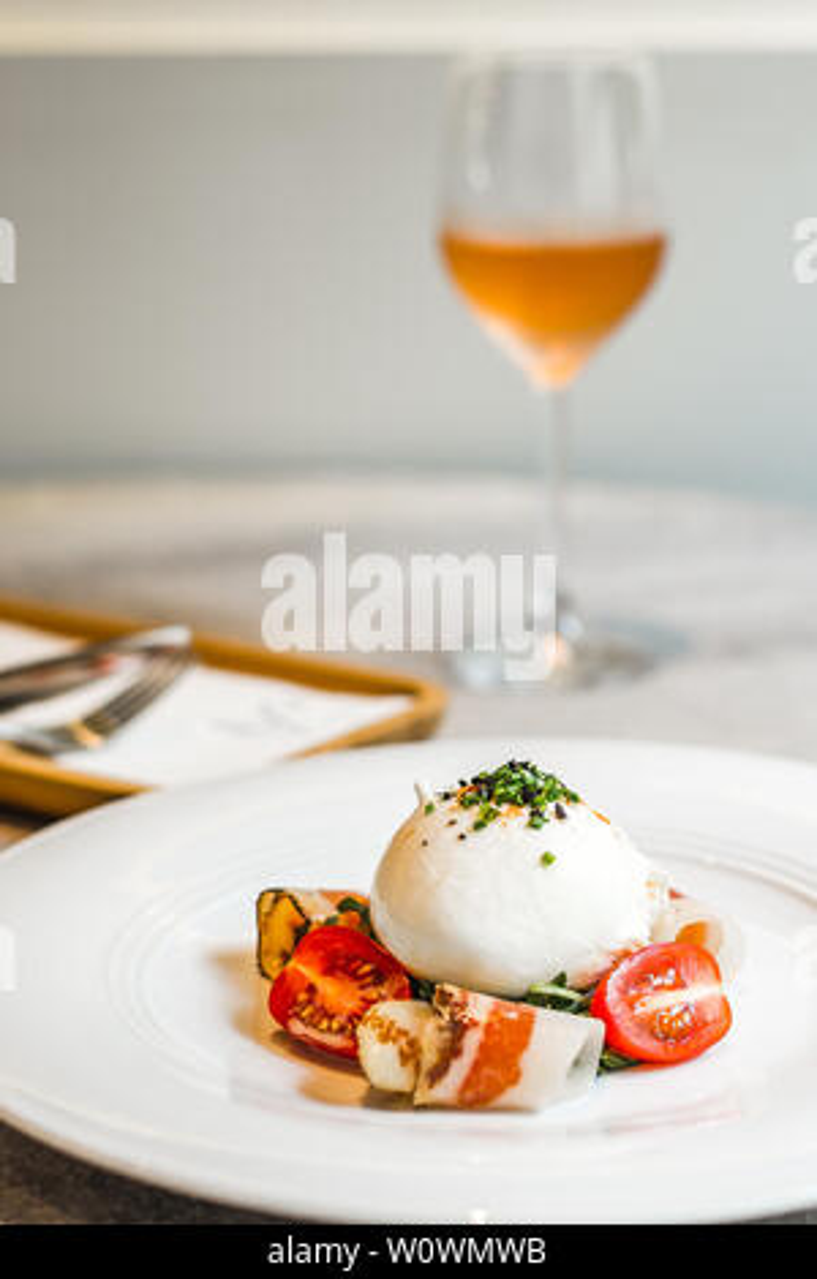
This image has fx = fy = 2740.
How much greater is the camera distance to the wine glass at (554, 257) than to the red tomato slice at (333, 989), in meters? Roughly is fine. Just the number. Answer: 0.34
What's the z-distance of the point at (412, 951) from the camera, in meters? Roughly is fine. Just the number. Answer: 0.68
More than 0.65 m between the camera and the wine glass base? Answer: yes
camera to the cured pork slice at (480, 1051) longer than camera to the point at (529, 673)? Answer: no
